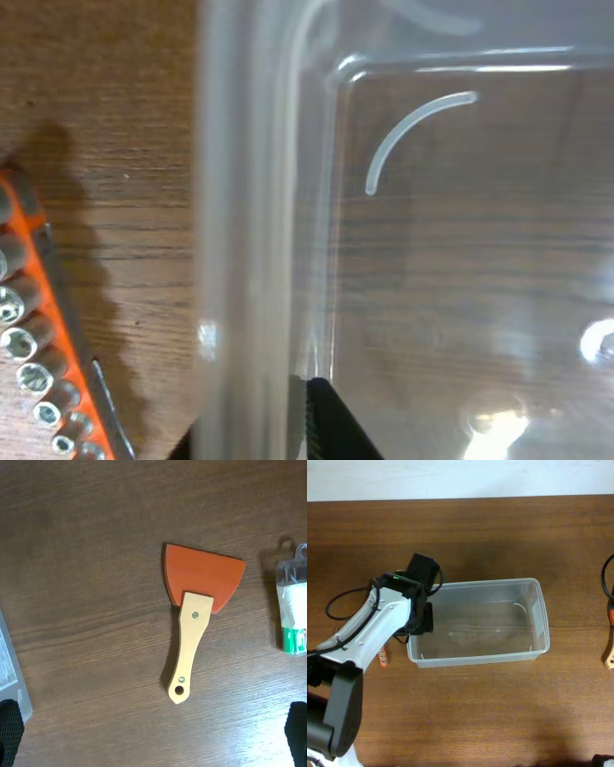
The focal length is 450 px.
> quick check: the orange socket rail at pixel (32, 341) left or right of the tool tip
I'd say left.
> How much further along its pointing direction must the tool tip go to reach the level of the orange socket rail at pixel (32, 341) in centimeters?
Something like 3.9 cm.
